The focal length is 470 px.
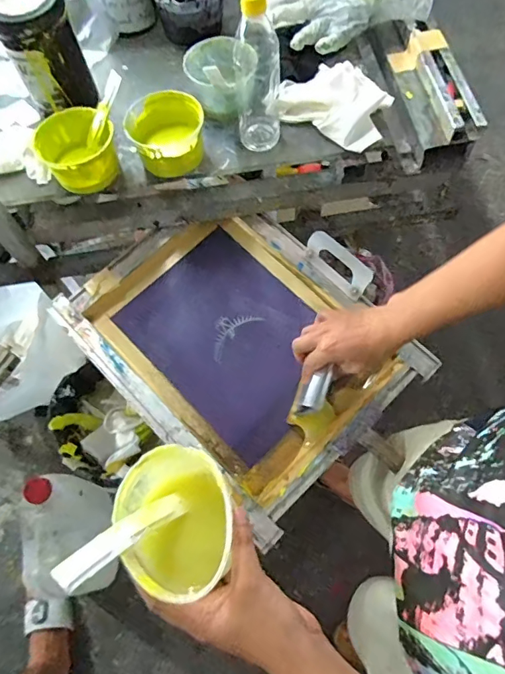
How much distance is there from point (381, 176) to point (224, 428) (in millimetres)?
479

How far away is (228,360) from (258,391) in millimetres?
68

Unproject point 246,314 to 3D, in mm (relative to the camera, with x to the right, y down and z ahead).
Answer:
(-9, -36, 764)

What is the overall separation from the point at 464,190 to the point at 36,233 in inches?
62.66

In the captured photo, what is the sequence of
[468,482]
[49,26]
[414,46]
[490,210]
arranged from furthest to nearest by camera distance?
[490,210] → [414,46] → [49,26] → [468,482]

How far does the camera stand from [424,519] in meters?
0.374

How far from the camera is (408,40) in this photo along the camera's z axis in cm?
81.8

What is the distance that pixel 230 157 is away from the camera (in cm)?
73.4

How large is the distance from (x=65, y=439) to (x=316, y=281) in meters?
0.688

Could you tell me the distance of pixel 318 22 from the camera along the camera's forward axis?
0.805 m

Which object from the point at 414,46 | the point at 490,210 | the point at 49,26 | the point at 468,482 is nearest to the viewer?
the point at 468,482

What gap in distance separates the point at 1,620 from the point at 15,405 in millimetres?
591

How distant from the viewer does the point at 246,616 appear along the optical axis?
355mm

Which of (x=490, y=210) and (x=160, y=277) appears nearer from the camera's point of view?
(x=160, y=277)

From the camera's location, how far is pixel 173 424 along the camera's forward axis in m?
0.686

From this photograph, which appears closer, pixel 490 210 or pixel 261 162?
pixel 261 162

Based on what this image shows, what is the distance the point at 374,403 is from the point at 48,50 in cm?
69.6

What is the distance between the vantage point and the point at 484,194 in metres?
1.779

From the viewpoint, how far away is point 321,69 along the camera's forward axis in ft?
2.656

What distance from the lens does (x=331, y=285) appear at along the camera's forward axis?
29.58 inches

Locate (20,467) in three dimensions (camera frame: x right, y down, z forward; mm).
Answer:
(-700, 393, 1413)

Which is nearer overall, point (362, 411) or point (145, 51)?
point (362, 411)

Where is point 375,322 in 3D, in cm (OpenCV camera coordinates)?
(14.3, -1.7, 54.4)
